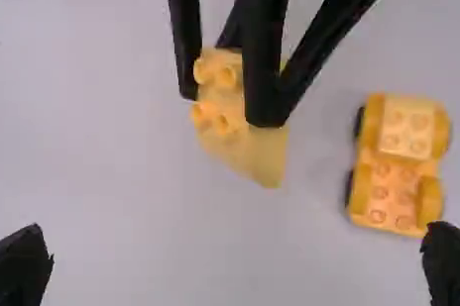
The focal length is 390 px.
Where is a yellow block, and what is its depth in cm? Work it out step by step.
Location: (253, 150)
Edges: (196, 61), (276, 186)
Size in pixels = √((276 − 196)² + (186 − 61)²) = 148 px
Actual size ≈ 5.3 cm
Distance = focal length × actual size ÷ size in pixels = 390 × 5.3 ÷ 148 = 14.0 cm
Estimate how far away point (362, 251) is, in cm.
27.3
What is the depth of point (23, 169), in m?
0.34
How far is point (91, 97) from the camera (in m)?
0.35
